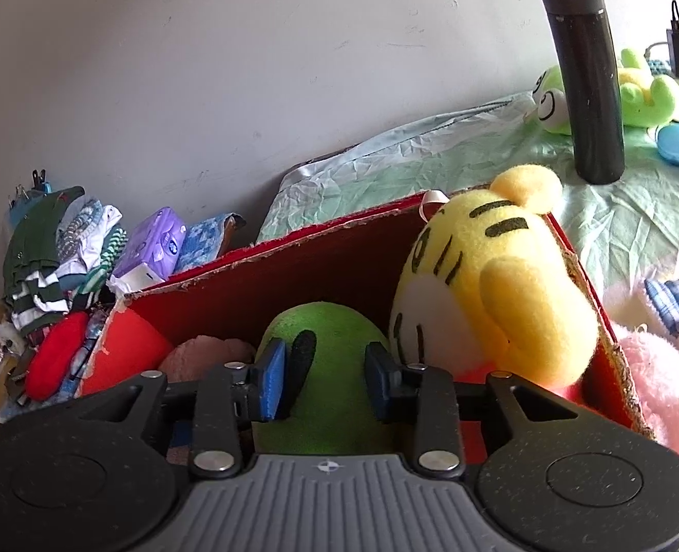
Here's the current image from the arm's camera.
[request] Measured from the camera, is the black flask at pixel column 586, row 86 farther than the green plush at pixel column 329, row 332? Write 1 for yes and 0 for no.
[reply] 1
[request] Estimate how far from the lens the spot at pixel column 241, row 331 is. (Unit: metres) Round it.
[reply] The spot at pixel column 241, row 331 sits about 0.28 metres away.
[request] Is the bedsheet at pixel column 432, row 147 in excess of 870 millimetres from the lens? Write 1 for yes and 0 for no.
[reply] 0
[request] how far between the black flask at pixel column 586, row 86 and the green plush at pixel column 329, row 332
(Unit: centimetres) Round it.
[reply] Just about 32 centimetres.
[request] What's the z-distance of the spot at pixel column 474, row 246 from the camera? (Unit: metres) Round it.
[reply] I'd estimate 0.13 metres.
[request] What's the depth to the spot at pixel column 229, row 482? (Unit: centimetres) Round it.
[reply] Somewhere near 5 centimetres.
